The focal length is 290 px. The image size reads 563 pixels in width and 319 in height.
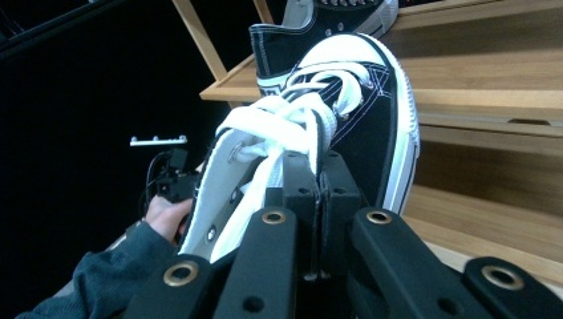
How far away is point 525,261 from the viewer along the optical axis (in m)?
0.277

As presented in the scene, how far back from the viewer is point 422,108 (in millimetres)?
228

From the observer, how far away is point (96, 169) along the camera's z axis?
0.750m

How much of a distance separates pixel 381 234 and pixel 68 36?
0.836 metres

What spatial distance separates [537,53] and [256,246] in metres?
0.278

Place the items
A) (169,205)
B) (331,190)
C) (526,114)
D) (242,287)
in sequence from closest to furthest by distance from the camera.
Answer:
1. (242,287)
2. (331,190)
3. (526,114)
4. (169,205)

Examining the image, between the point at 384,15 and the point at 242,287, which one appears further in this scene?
the point at 384,15

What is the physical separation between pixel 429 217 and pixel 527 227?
0.305 feet

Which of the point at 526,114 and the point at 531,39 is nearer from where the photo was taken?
the point at 526,114

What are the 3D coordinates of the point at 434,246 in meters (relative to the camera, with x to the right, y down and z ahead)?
(0.176, 0.100, 0.329)

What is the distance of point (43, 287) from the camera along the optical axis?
71.1 centimetres

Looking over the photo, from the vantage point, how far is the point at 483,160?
385mm

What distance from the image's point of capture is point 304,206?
0.079m

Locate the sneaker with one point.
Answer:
[359, 125]

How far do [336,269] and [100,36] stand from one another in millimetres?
842

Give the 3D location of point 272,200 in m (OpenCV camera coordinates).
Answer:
(-0.002, 0.012, 0.086)

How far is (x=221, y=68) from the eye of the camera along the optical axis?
0.454 metres

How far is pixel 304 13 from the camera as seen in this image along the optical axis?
12.78 inches
